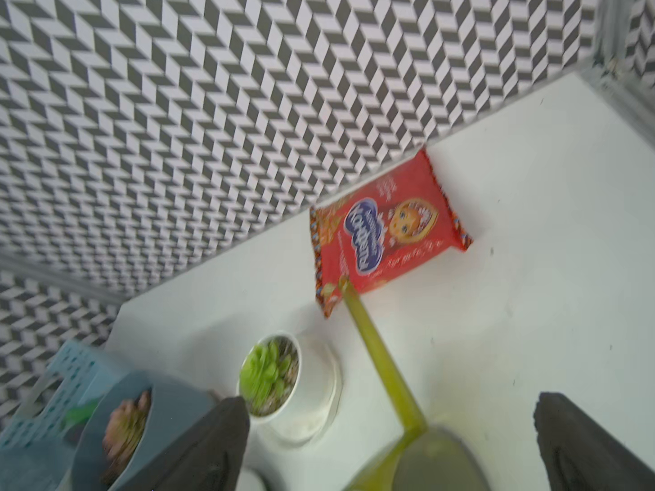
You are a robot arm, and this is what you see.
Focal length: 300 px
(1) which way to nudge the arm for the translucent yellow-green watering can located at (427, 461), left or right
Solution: right
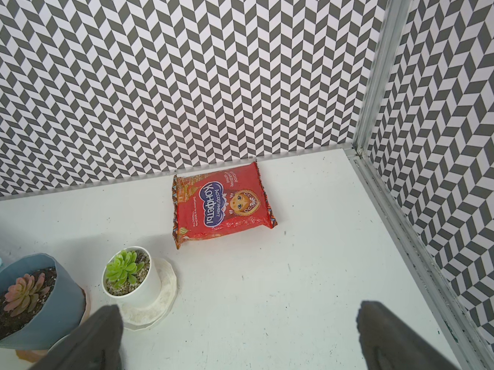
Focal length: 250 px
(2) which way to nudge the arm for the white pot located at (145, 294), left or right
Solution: left
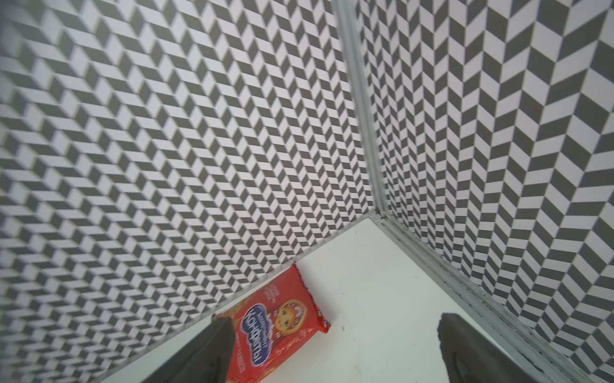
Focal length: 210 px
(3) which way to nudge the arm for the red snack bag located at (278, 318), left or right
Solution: left
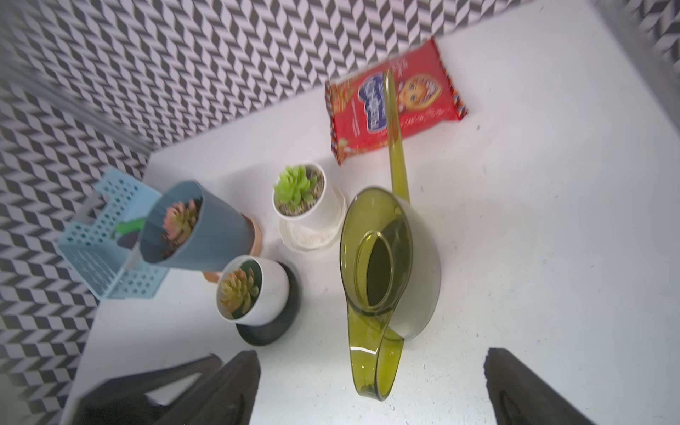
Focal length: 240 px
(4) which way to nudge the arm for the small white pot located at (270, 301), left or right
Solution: left
